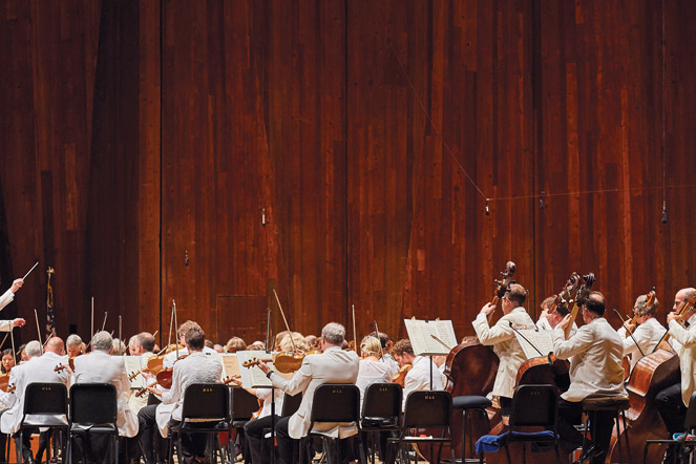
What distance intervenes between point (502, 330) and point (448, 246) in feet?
32.1

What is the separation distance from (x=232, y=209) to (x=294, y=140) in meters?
1.08

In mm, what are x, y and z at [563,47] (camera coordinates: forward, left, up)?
(24717, -2261, 1935)

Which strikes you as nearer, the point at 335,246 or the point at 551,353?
the point at 551,353

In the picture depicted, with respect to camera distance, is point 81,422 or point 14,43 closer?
point 81,422

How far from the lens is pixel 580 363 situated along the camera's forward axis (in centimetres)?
1421

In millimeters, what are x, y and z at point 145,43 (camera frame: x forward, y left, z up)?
(27304, 2349, 2184)

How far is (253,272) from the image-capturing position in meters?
26.8

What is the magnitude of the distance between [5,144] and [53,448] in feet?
25.2

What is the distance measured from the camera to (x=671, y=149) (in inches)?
939

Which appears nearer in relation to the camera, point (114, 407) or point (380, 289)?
point (114, 407)

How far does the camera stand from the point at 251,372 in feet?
53.7

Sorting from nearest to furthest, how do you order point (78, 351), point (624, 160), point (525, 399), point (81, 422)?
1. point (525, 399)
2. point (81, 422)
3. point (78, 351)
4. point (624, 160)

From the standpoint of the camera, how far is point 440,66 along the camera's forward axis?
84.4 ft

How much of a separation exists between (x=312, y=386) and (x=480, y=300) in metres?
10.1

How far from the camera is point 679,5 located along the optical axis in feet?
78.5

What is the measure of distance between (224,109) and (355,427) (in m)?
12.4

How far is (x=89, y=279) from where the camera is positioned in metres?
27.6

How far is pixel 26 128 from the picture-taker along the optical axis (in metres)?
27.6

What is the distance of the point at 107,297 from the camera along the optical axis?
2740 centimetres

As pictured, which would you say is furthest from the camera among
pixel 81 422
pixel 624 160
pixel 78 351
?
pixel 624 160

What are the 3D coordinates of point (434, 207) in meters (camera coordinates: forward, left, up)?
(25.63, -0.94, 0.27)

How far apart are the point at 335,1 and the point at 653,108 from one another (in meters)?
4.34
